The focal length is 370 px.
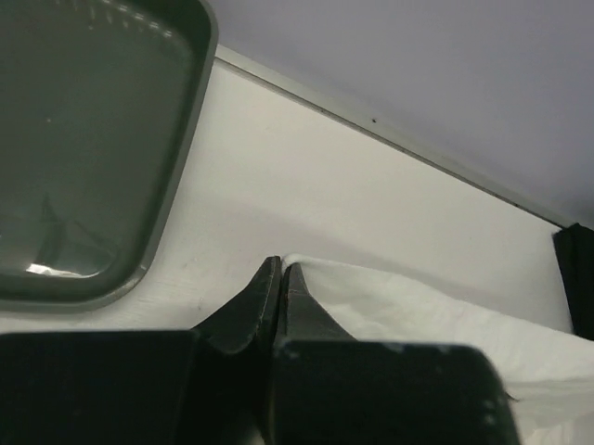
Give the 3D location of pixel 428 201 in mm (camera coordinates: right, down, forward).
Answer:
(197, -37, 539)

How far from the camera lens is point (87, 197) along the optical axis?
1.136 ft

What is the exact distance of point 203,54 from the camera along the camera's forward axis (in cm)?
37.5

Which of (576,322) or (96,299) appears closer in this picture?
(96,299)

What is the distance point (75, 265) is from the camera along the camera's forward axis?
0.33 metres

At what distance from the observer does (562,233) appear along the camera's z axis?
0.65 metres

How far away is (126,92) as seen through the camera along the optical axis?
38.4 cm

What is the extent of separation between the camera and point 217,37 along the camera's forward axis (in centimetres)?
37.2

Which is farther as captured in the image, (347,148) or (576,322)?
(576,322)

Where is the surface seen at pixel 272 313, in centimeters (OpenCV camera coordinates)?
(-0.6, 2.2, 9.1)

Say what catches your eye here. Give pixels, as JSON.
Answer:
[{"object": "cloth", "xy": [418, 315]}]

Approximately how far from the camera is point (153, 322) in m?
0.34

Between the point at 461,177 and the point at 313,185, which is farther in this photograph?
the point at 461,177

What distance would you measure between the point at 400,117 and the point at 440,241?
0.613 ft

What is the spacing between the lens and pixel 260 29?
0.41m

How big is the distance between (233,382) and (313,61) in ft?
1.48

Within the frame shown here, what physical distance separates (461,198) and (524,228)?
0.15 metres

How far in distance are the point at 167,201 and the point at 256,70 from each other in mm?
234
